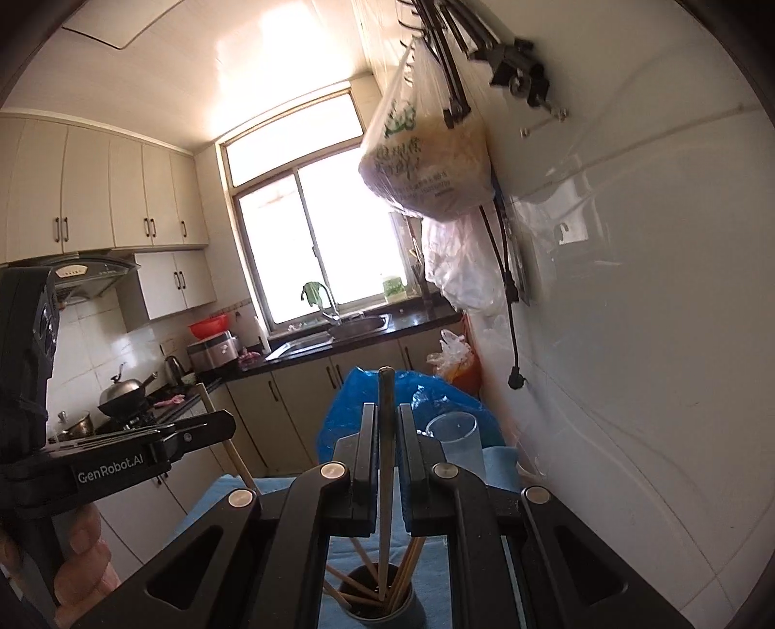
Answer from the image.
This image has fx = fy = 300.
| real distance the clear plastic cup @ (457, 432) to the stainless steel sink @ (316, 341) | 142.2 centimetres |
